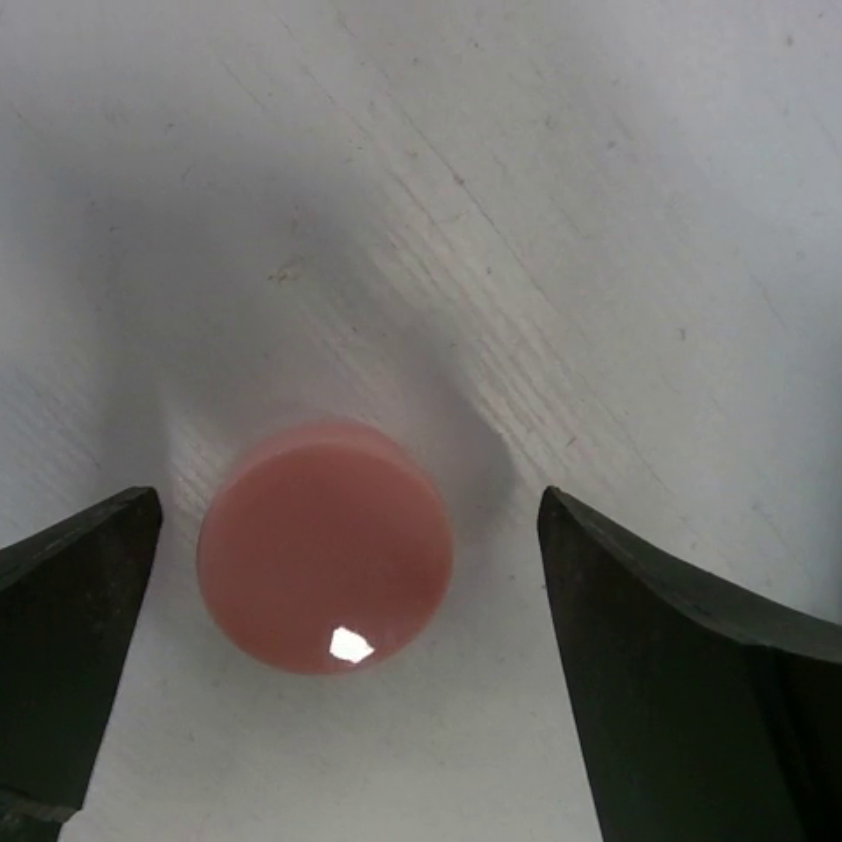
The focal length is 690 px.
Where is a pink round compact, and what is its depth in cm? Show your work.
Location: (325, 546)
Edges: (229, 638), (418, 468)
Apparent span = √((418 - 229)² + (638 - 468)²) = 254 px
Physical span ≈ 5.5 cm
Depth = focal length × physical span / apparent span = 690 × 5.5 / 254 = 14.9 cm
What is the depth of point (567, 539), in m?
0.130
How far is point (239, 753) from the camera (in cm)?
17.4
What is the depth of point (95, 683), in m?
0.118
